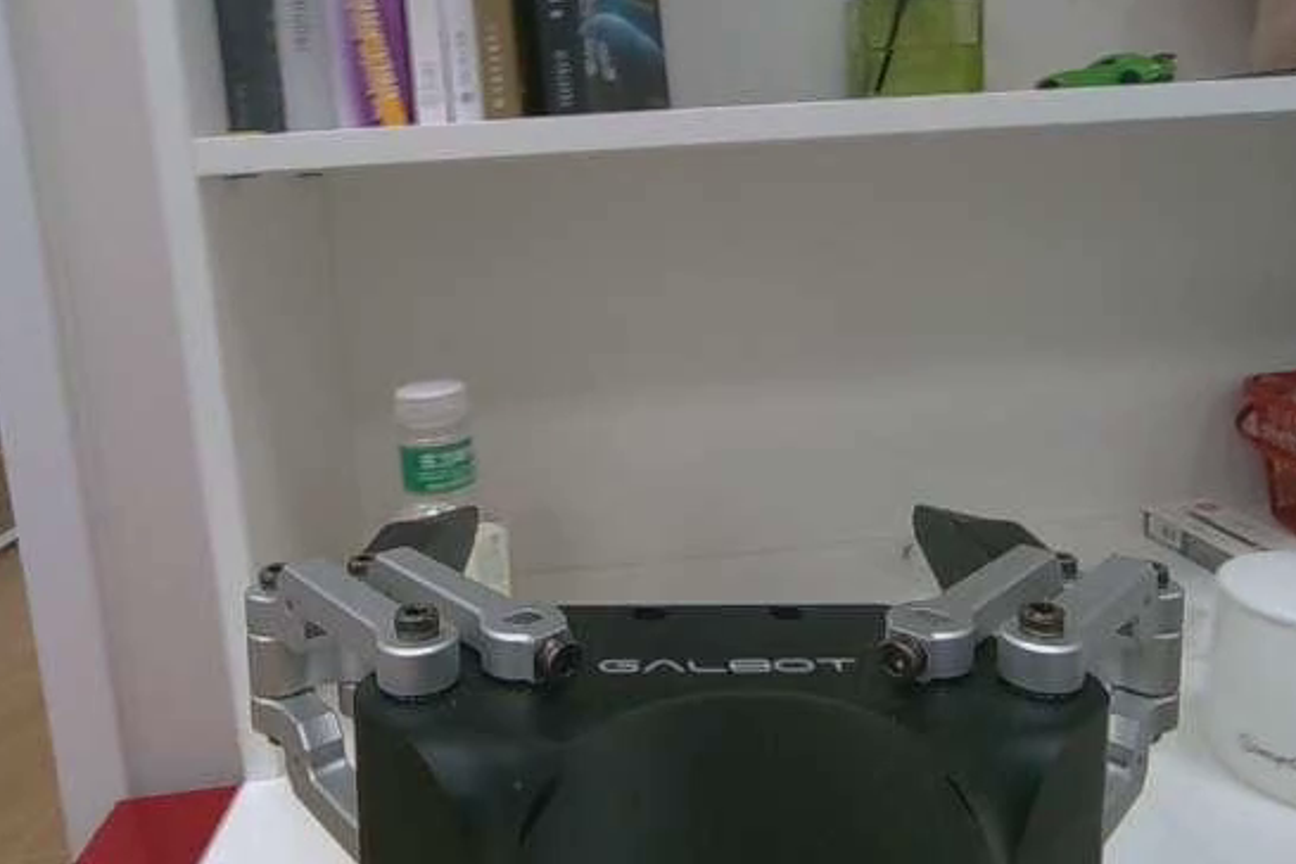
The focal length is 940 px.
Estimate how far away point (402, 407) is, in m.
0.512
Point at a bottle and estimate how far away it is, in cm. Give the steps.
Pixel: (917, 29)
Opposite edges: (850, 21), (983, 21)
Size in the image = 983 - 850 = 133 px
Physical size ~ 9.7 cm
Distance = focal length * physical size / size in the image = 940 * 9.7 / 133 = 68.6 cm
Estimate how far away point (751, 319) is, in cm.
73.8
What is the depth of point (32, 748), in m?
1.790
